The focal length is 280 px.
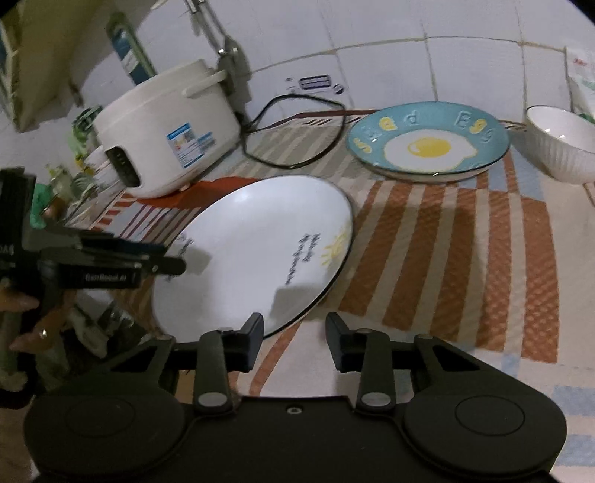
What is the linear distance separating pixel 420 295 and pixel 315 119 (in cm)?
39.5

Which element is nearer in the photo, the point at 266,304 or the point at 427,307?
the point at 427,307

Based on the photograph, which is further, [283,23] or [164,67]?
[164,67]

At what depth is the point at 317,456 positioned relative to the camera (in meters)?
0.04

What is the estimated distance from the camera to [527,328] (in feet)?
0.43

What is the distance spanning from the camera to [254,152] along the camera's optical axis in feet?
1.48

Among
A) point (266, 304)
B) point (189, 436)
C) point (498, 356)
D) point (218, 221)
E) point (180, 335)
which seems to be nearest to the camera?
point (189, 436)

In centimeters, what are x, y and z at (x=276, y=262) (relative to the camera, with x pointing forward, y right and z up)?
(25.3, -1.7, -0.5)

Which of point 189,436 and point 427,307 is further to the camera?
point 427,307

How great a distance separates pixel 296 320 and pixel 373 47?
0.41m

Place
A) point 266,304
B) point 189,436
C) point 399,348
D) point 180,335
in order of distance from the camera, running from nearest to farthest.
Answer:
1. point 189,436
2. point 399,348
3. point 180,335
4. point 266,304

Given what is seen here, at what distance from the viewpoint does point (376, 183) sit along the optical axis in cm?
28.3

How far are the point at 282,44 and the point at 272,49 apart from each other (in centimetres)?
2.5

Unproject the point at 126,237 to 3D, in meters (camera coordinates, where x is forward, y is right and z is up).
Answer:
(0.437, -0.304, 0.037)

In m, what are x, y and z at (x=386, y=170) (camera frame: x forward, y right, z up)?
(0.260, 0.092, 0.088)

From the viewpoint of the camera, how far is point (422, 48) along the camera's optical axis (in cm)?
28.7

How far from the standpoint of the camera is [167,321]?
20.6 centimetres

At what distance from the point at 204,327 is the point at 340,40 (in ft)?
1.47

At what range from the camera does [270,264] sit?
0.25 metres

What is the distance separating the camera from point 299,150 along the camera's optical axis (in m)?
0.40

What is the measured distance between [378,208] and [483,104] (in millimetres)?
284

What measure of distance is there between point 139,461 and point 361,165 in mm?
337

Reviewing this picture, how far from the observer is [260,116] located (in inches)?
21.32
